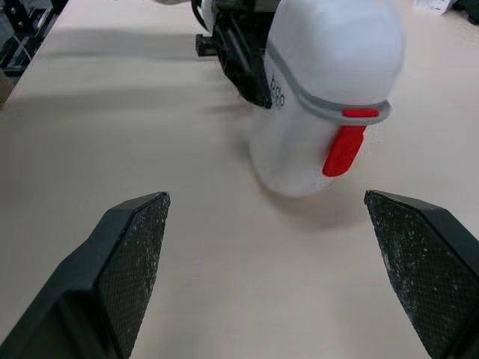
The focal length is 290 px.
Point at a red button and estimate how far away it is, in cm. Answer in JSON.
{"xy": [348, 141], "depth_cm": 13.9}
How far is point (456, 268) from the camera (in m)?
0.061
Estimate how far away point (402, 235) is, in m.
0.081
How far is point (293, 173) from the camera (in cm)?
16.1
